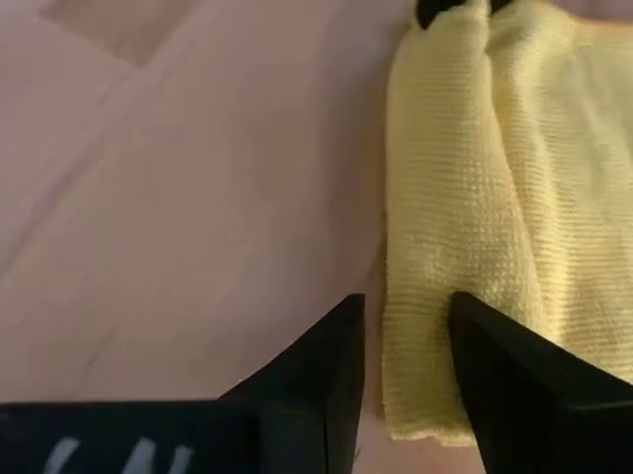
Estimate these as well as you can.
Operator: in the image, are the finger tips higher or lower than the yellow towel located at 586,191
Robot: Lower.
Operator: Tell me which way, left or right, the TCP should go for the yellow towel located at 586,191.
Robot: Right.
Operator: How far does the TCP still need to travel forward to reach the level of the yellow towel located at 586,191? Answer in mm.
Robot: 44 millimetres.
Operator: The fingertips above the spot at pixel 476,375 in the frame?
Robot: Yes.
